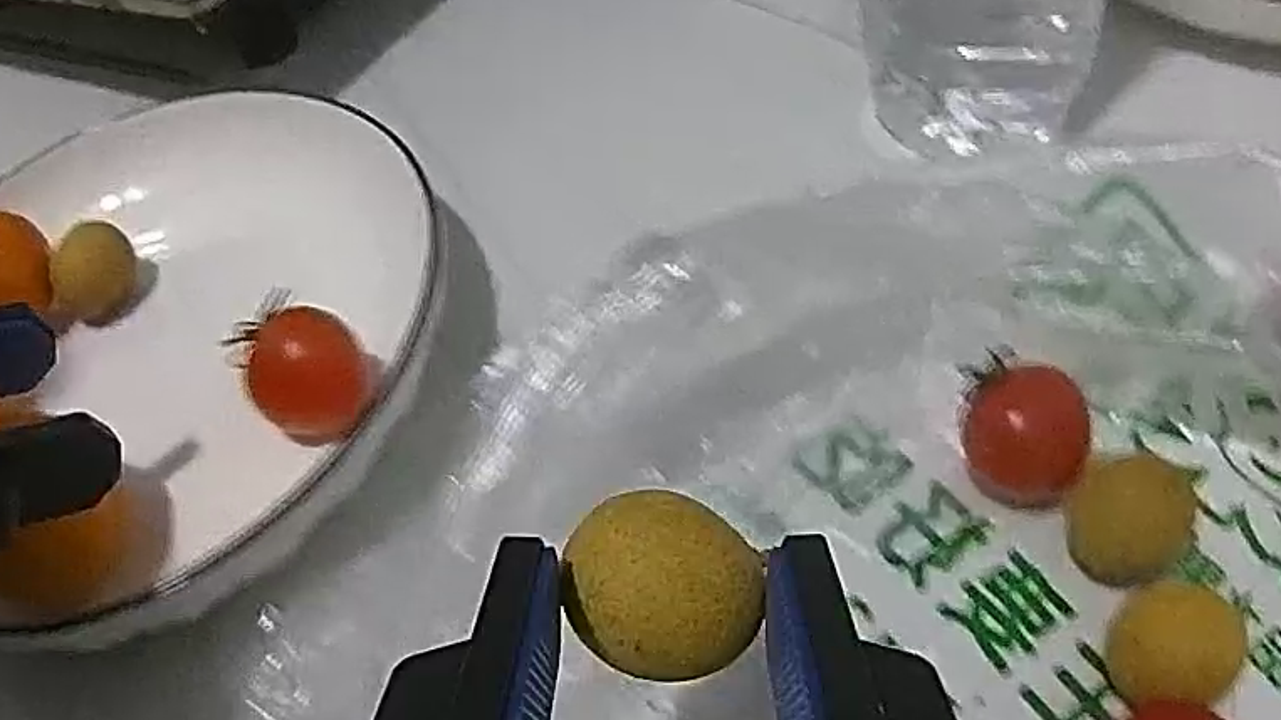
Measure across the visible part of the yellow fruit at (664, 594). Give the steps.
Real size ≈ 2.4 cm
Endpoints: (664, 489), (664, 683)
Size in the image = 683 − 489 = 194 px
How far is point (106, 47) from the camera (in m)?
0.37
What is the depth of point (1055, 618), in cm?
18.6
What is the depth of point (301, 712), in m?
0.18
